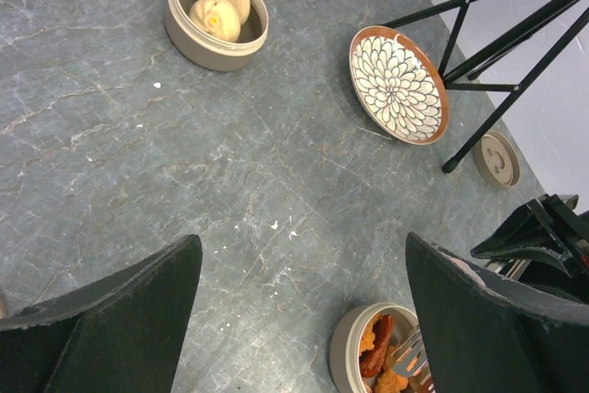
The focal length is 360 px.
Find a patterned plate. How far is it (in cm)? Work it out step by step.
Position in the image: (396, 79)
Edges: (357, 34), (438, 137)
Apparent size = sqrt((438 - 357)^2 + (137 - 34)^2) = 131 px
Physical size: about 20.5 cm
Depth = focal length * physical size / apparent size = 360 * 20.5 / 131 = 56.3 cm
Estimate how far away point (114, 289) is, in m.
0.088
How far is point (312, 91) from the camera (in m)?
0.500
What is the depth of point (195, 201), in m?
0.372
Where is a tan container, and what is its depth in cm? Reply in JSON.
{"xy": [220, 55], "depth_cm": 39.6}
